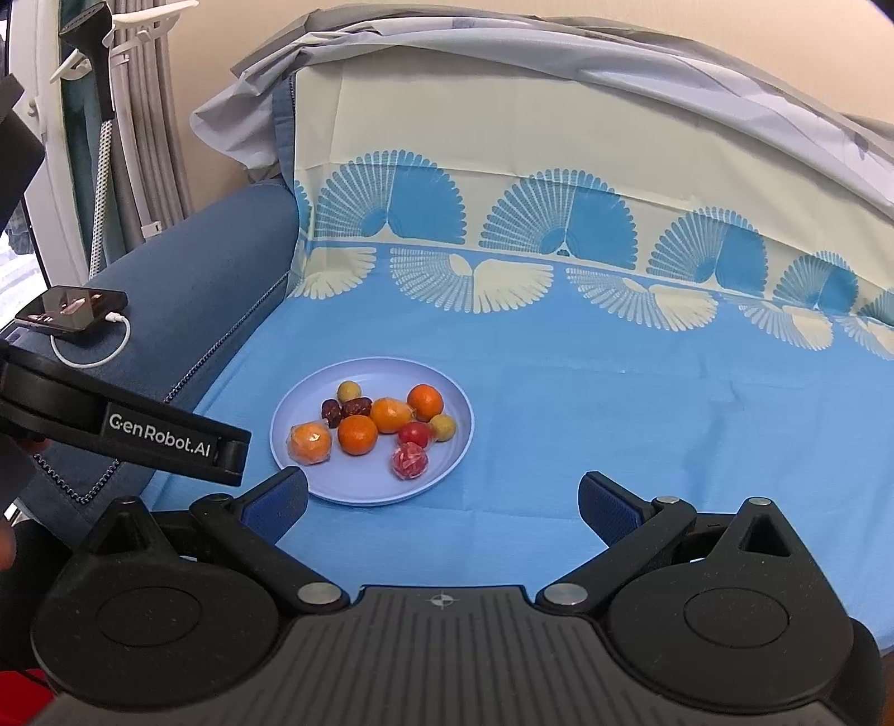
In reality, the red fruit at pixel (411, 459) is 0.030m wide.
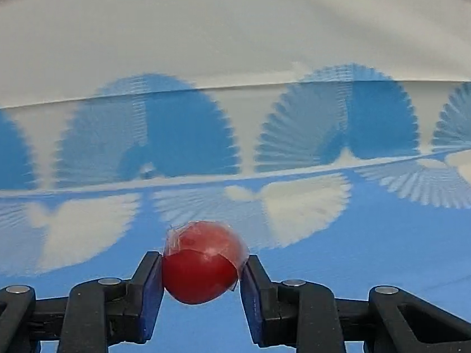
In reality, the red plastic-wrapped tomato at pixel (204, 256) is 0.026m wide.
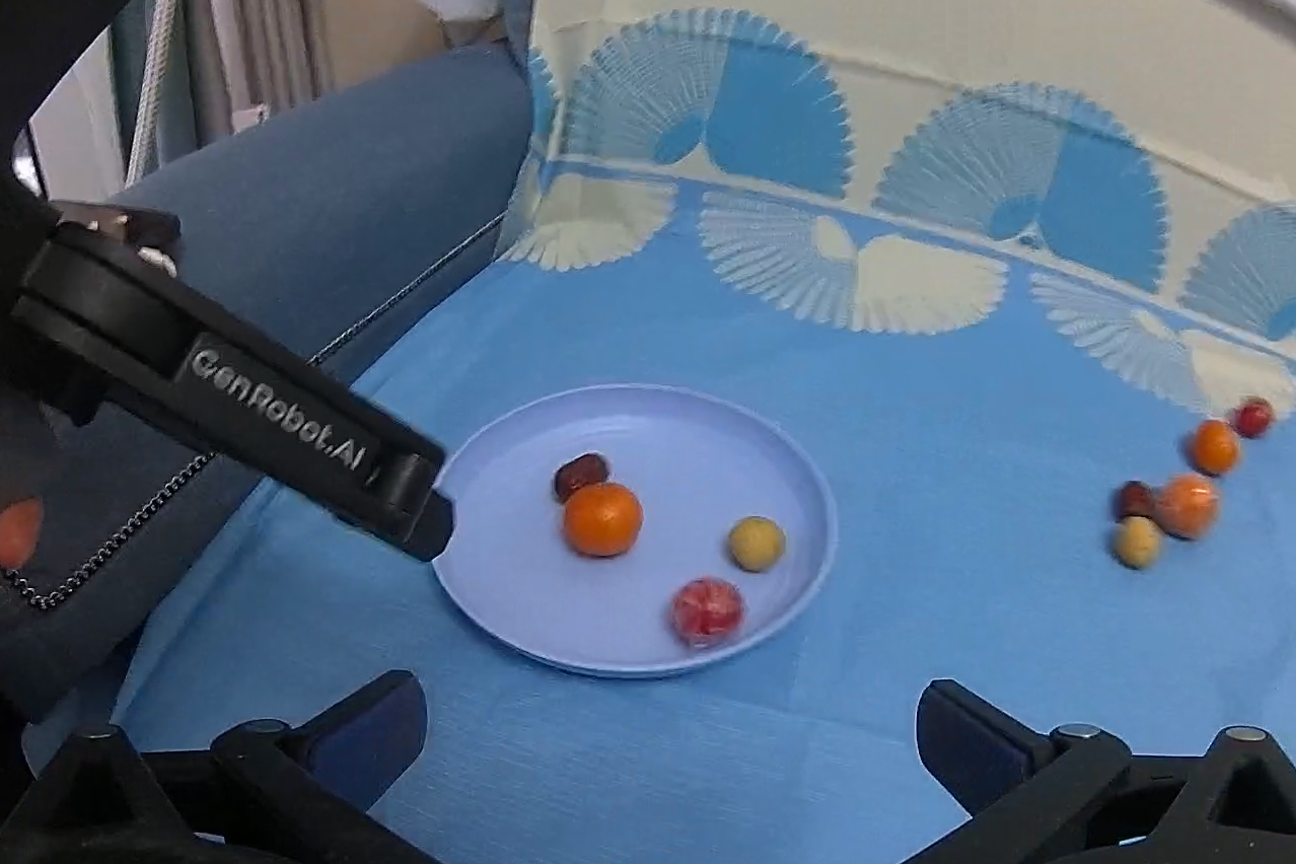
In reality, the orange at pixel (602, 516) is 0.037m wide.
